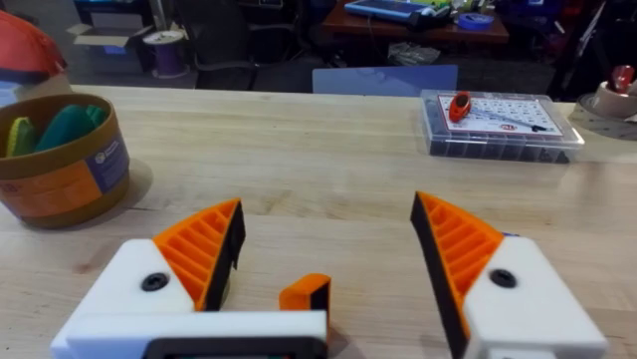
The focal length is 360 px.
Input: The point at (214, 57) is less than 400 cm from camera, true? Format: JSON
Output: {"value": true}
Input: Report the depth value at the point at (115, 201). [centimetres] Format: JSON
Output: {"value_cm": 42.1}
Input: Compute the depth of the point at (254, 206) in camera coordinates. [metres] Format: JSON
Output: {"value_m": 0.426}
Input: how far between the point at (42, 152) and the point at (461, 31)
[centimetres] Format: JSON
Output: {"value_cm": 137.3}
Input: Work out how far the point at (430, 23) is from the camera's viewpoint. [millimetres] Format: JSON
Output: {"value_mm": 1336}
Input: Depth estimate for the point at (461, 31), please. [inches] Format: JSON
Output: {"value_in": 53.1}
